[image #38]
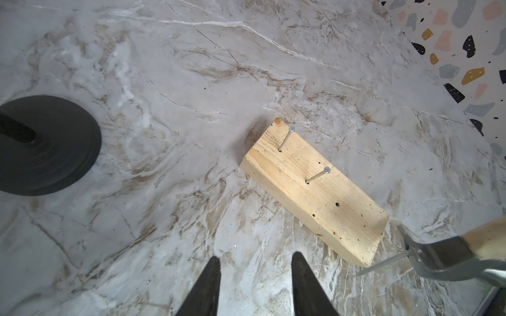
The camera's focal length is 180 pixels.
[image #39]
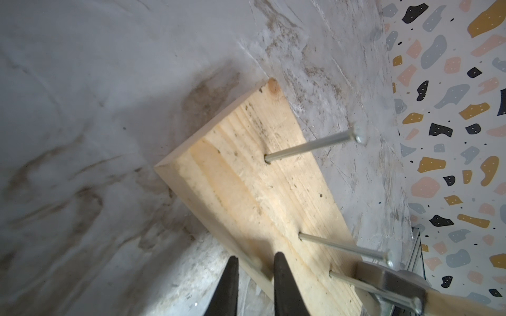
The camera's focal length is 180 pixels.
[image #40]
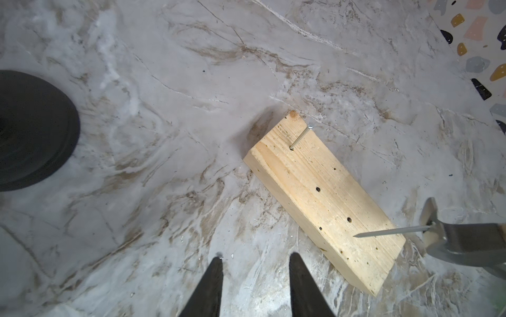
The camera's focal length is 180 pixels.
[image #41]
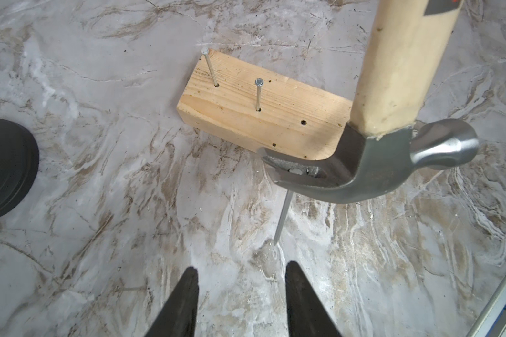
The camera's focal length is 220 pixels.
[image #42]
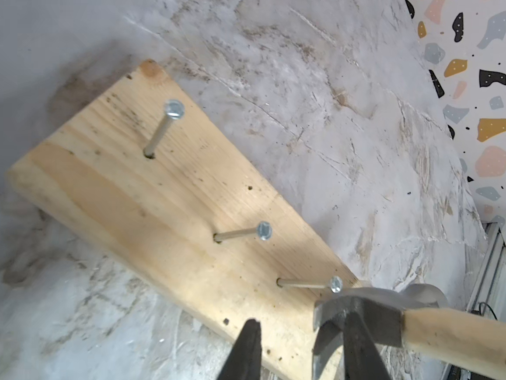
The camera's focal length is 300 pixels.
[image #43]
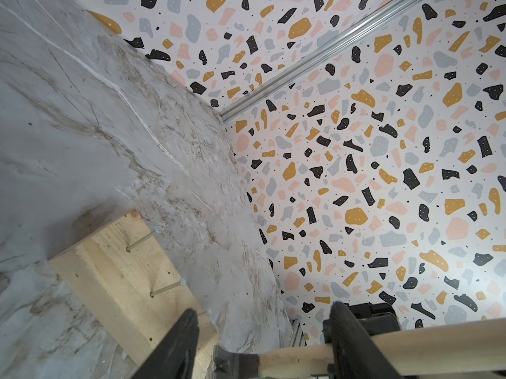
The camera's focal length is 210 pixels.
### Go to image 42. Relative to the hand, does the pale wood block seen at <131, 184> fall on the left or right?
left

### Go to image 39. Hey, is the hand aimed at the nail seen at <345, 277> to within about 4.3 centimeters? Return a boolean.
False

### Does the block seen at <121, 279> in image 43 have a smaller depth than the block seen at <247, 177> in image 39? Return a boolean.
False

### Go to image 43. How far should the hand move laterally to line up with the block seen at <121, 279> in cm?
left 13.1

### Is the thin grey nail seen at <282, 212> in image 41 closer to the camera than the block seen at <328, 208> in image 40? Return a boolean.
False

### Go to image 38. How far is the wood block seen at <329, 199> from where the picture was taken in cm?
23.1

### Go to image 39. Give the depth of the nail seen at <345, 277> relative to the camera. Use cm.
13.1

